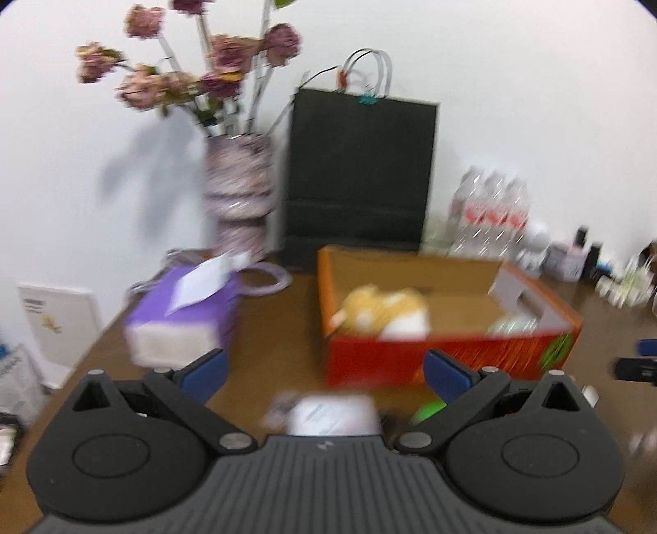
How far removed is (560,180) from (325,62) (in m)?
0.661

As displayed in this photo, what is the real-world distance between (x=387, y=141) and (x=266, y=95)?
0.267 metres

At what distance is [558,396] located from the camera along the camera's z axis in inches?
2.80

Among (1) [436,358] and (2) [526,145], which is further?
(2) [526,145]

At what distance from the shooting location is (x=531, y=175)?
61.5 centimetres

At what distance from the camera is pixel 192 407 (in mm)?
70

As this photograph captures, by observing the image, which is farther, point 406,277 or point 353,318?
point 406,277

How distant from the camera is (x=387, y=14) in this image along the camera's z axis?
0.463 meters

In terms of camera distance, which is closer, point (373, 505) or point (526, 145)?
point (373, 505)

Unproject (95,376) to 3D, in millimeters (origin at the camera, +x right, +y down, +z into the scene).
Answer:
(-73, 32, 73)

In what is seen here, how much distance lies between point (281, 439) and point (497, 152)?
747 mm

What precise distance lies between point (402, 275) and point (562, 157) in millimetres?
597

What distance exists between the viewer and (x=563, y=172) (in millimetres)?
608

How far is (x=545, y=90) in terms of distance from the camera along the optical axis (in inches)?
20.38

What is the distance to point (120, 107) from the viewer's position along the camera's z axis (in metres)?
0.518

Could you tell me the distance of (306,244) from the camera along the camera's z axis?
21.40 inches

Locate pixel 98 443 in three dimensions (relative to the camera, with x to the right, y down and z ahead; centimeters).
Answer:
(-5.0, 3.7, 4.6)
